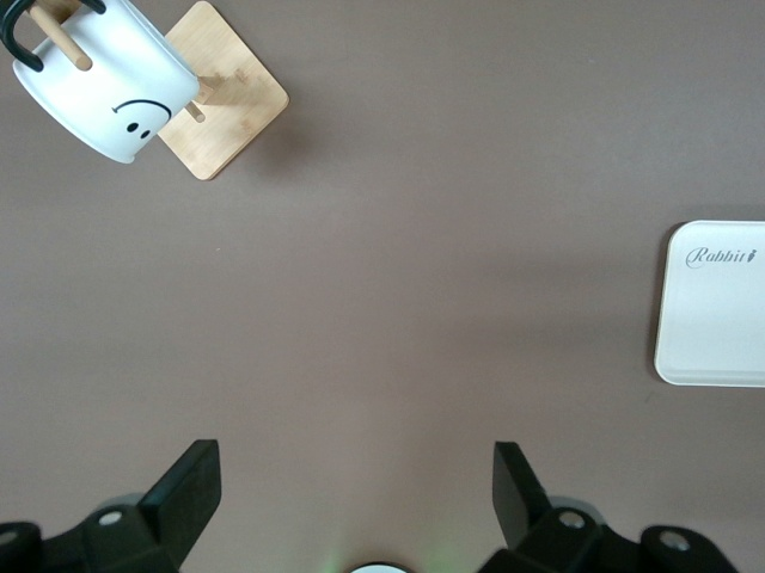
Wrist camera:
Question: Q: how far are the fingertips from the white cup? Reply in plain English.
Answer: The straight-line distance between the gripper tips and the white cup is 0.29 m.

